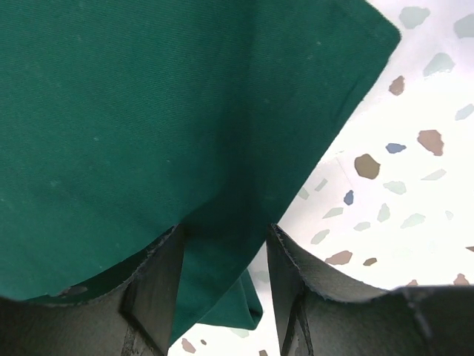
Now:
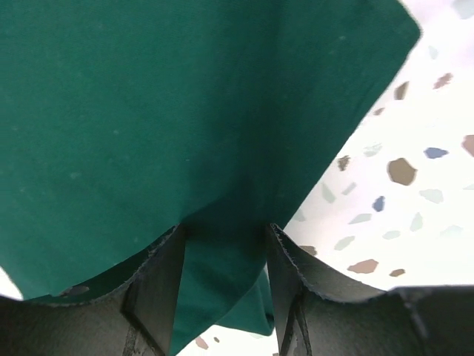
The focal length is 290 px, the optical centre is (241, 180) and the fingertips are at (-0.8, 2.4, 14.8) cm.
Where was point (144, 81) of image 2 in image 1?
[123, 89]
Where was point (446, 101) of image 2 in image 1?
[403, 102]
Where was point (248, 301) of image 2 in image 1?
[231, 296]
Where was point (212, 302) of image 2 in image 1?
[197, 298]
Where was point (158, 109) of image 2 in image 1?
[137, 115]
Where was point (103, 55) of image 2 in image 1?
[83, 65]
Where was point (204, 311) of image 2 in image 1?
[189, 307]
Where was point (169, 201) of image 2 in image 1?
[152, 203]
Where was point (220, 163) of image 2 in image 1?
[199, 164]
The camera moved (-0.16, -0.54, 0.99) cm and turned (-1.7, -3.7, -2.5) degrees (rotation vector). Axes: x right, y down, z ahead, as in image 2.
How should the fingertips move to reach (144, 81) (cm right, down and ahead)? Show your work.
Match in image 1: (123, 89)
Lens distortion: small
Corrected for the turn = (123, 89) rotated by (1.7, 3.7, 2.5) degrees = (147, 77)
Parallax in y = 77 - 81 = -4 px, too small to triangulate
Estimated depth: about 14.0 cm
Right of the camera = (x - centre x) * depth / focal length = (144 - 241) * 14.0 / 290 = -4.7 cm
Down from the camera = (y - centre y) * depth / focal length = (81 - 180) * 14.0 / 290 = -4.8 cm
From the fingertips = (right, down, depth) - fingertips = (-4.7, -4.8, 14.0) - (-0.8, 2.4, 14.8) = (-3.9, -7.2, -0.8) cm
Would closing now pinch that exact spot? no
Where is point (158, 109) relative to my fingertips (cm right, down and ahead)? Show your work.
Match in image 1: (137, 115)
Lens distortion: small
Corrected for the turn = (137, 115) rotated by (1.7, 3.7, 2.5) degrees = (160, 103)
Parallax in y = 103 - 109 = -6 px, too small to triangulate
Estimated depth: about 14.4 cm
Right of the camera = (x - centre x) * depth / focal length = (158 - 241) * 14.4 / 290 = -4.1 cm
Down from the camera = (y - centre y) * depth / focal length = (109 - 180) * 14.4 / 290 = -3.5 cm
From the fingertips = (right, down, depth) - fingertips = (-4.1, -3.5, 14.4) - (-0.8, 2.4, 14.8) = (-3.3, -5.9, -0.4) cm
Would closing now pinch that exact spot? no
